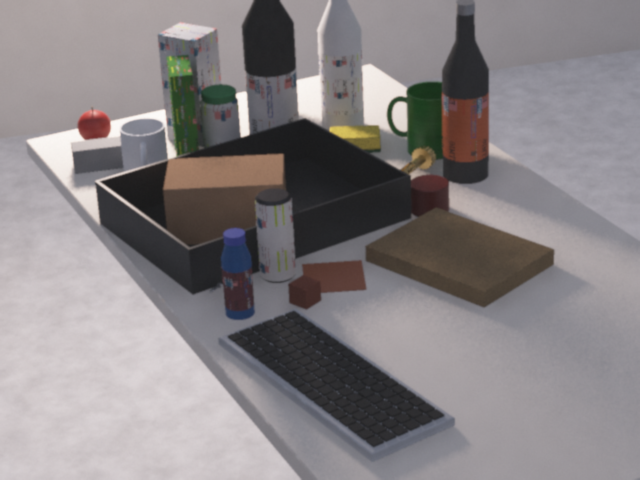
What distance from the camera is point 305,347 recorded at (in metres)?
2.200

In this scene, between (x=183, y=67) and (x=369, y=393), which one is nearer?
(x=369, y=393)

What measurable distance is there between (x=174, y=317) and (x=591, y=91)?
10.182 feet

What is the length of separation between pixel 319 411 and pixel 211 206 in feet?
1.733

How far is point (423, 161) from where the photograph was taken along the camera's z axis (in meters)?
2.713

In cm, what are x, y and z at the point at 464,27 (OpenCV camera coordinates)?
(22.9, -33.7, 257.2)

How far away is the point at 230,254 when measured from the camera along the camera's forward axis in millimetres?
2263

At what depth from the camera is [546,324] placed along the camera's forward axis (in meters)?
2.257

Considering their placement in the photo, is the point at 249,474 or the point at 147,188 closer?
the point at 147,188

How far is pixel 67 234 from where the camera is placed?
4439 mm

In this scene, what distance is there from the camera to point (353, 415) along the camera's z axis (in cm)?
204.4

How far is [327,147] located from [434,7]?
2.613 meters

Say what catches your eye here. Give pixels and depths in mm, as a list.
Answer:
- jar [219,114]: 2743 mm

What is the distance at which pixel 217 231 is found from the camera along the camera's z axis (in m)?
2.504

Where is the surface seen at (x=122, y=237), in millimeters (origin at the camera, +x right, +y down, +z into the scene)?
(-310, -4, 2540)

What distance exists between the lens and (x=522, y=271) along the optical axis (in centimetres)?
235.1

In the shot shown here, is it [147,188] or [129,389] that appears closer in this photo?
[147,188]

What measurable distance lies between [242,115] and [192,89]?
0.284 meters
